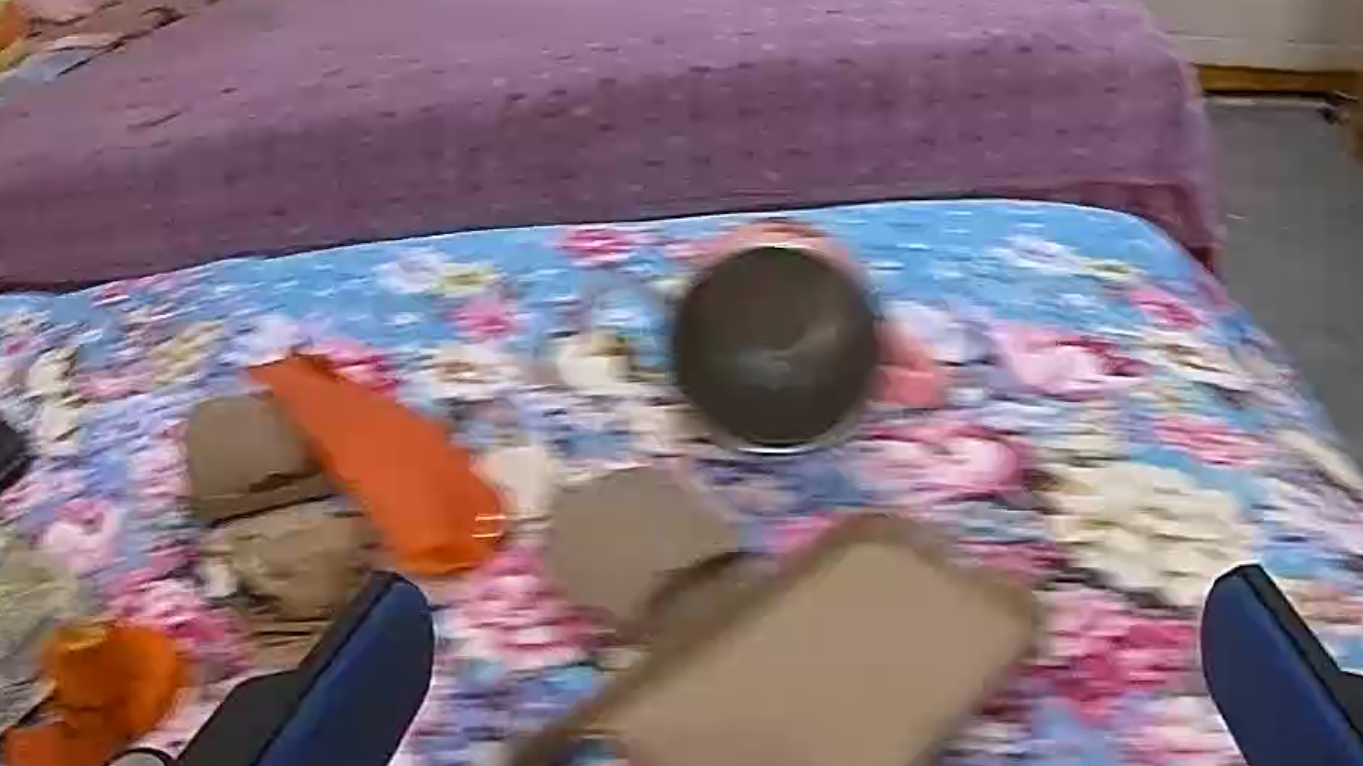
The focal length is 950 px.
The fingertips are 11.2 centimeters off the table.
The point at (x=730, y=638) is 0.0 centimeters above the table.
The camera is 20.9 centimeters above the table.
